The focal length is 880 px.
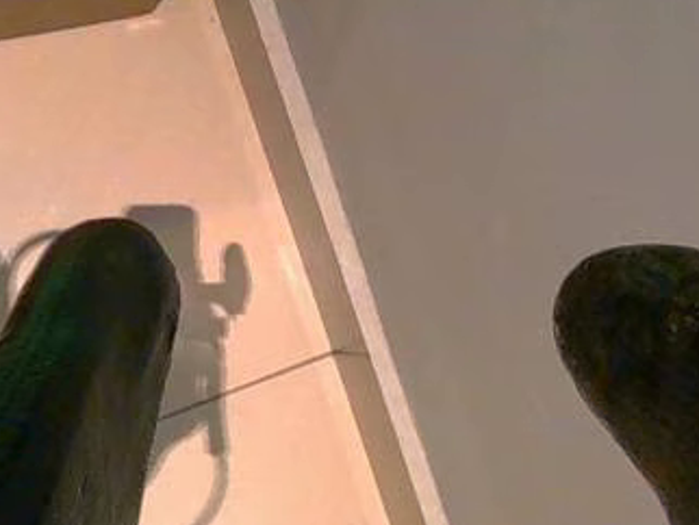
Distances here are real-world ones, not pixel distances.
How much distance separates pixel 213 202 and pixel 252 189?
3.6 centimetres

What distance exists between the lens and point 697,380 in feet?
0.258

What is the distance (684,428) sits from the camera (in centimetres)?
8.1

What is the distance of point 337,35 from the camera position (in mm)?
658

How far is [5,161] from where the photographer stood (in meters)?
0.694

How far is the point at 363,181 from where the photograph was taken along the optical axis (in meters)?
0.701

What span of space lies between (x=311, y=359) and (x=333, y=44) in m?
0.265

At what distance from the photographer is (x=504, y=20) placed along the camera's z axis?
476 mm

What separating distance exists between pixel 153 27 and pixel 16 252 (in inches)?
8.72

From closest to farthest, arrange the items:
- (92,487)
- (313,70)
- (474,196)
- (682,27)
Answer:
1. (92,487)
2. (682,27)
3. (474,196)
4. (313,70)

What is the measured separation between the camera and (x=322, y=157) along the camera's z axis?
2.370 feet

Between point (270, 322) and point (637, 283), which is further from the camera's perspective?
point (270, 322)

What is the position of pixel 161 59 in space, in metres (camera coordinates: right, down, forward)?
(-0.160, -0.173, 0.737)

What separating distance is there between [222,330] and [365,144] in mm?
200

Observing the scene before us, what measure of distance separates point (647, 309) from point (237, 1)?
69.1 centimetres

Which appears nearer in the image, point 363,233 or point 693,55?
point 693,55

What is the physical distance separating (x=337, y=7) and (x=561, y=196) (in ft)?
0.830

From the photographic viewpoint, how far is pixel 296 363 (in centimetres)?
75.2

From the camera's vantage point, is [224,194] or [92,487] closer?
[92,487]

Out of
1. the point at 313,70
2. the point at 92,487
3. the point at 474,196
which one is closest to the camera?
the point at 92,487

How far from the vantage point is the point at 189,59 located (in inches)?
29.29

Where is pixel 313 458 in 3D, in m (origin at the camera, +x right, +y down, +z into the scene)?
(-0.031, 0.166, 0.750)

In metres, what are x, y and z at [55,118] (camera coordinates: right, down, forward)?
(-0.242, -0.119, 0.708)
